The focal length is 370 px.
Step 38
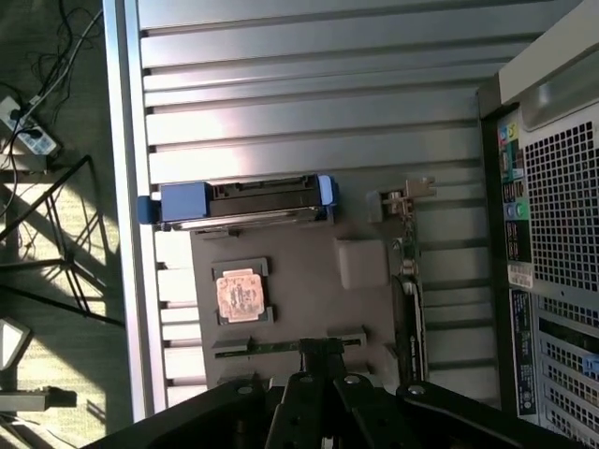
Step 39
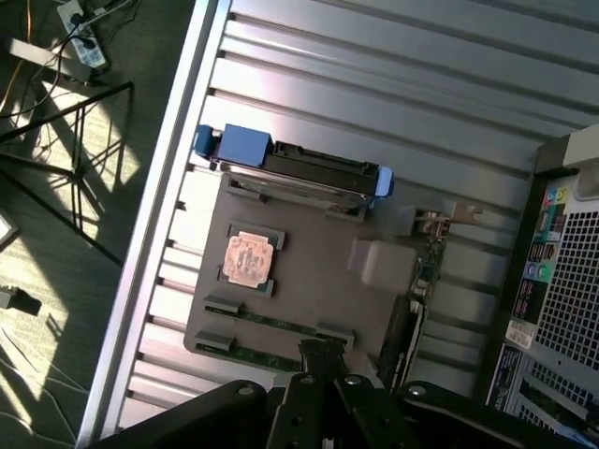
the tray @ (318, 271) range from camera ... 0.36 metres
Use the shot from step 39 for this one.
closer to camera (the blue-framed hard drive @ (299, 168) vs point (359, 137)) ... the blue-framed hard drive @ (299, 168)
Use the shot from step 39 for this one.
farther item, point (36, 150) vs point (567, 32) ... point (36, 150)
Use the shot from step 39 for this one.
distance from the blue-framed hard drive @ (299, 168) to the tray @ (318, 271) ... 0.17 metres
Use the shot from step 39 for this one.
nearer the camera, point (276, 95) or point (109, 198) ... point (276, 95)
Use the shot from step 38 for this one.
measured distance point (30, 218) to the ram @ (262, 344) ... 1.23 metres
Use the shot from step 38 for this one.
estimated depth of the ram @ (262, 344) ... 0.36 metres
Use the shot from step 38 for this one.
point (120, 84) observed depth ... 0.37 metres
